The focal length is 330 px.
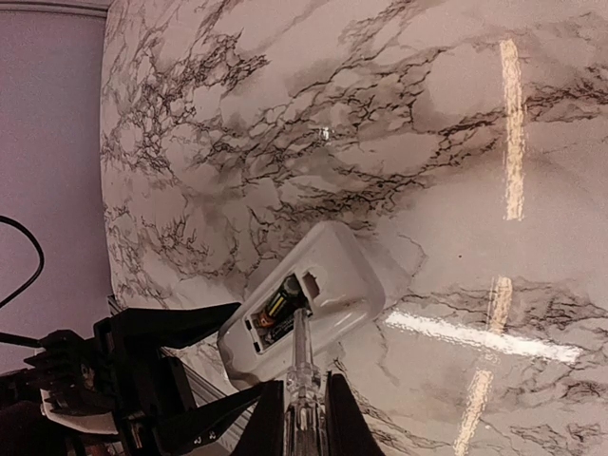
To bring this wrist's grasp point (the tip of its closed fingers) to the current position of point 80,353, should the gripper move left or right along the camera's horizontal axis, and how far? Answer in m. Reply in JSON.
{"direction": "left", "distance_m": 0.101}

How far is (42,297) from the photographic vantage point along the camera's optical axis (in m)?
0.59

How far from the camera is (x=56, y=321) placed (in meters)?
0.62

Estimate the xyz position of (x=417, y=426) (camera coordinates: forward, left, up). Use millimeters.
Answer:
(209, -94, -155)

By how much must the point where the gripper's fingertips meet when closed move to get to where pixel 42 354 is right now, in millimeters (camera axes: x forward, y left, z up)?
(8, 110, -3)

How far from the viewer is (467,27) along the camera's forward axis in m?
0.15

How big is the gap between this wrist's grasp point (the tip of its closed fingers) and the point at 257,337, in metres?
0.08

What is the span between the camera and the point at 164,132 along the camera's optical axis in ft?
1.30

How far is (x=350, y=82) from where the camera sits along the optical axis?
0.21 meters

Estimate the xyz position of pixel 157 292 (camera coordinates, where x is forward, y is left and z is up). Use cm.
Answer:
(48.1, 22.1, -10.5)

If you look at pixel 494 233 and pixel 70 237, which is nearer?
pixel 494 233

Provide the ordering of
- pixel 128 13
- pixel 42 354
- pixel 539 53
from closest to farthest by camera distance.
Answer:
pixel 42 354
pixel 539 53
pixel 128 13

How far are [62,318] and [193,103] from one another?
64.2cm

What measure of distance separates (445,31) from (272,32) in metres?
0.15

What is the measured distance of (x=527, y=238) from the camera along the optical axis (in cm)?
15.1

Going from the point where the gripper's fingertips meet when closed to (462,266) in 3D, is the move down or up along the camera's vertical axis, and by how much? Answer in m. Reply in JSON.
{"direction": "up", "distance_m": 0.027}

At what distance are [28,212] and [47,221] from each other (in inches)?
2.06

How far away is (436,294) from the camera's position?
0.19 m

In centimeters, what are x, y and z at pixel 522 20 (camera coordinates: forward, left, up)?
(12.8, -12.7, 11.5)

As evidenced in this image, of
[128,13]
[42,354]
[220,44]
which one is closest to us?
[42,354]

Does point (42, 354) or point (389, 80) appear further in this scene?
point (389, 80)

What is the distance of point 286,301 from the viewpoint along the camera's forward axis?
0.495 ft

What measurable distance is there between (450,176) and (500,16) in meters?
0.10

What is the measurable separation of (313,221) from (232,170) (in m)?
0.11

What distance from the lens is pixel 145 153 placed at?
0.45 metres

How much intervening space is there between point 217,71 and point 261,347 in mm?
272
